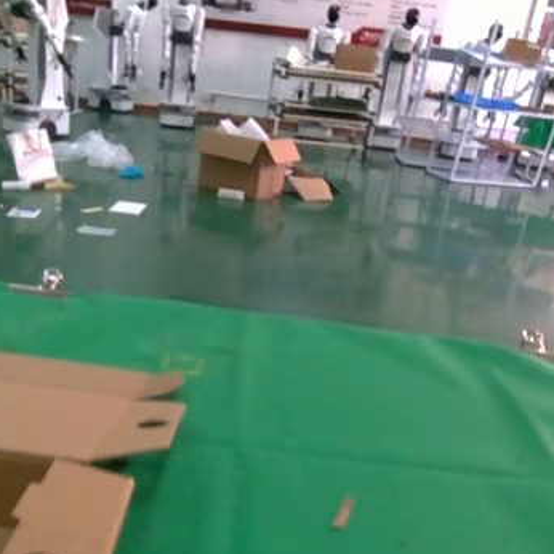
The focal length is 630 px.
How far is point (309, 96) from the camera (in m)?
5.722
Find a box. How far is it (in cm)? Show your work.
Location: (244, 164)
Endpoints: (201, 158), (285, 171)
Span in the image = sqrt((285 - 201)**2 + (171 - 158)**2) = 85 px
Actual span ~ 56.8 cm
Distance from the camera = focal length * actual span / span in the image = 630 * 56.8 / 85 = 421.0 cm
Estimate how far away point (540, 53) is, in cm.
477.4
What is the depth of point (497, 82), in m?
5.034
